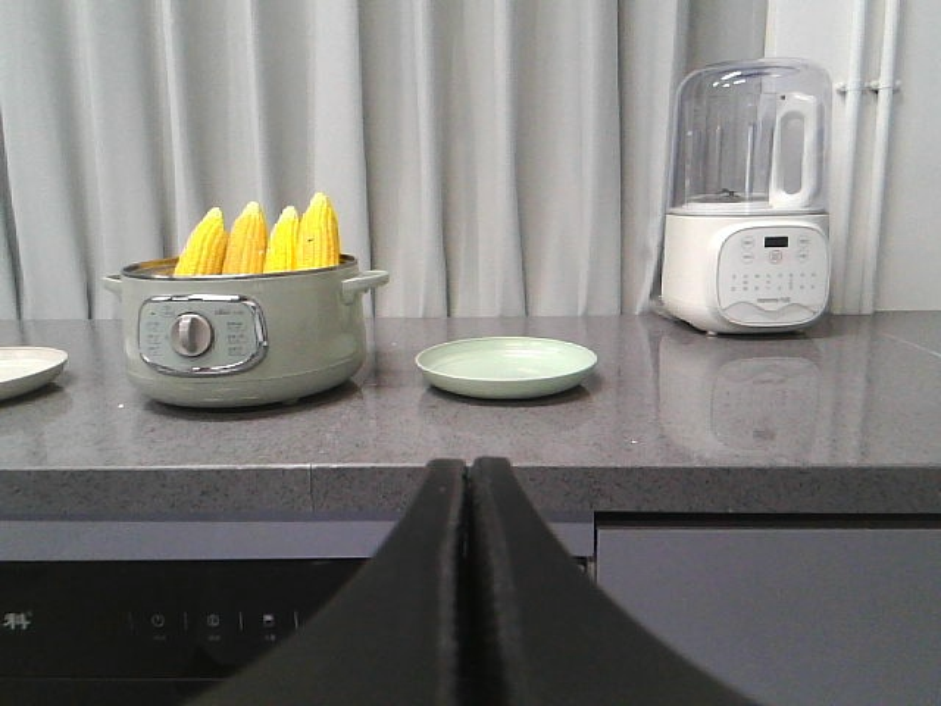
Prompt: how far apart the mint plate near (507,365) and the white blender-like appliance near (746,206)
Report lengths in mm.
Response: 411

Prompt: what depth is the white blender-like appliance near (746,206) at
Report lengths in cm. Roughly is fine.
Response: 98

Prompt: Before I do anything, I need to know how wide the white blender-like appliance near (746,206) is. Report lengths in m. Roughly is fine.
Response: 0.22

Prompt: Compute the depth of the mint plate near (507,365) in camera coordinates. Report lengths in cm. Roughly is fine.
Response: 82

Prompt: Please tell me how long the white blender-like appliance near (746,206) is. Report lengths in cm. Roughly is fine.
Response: 35

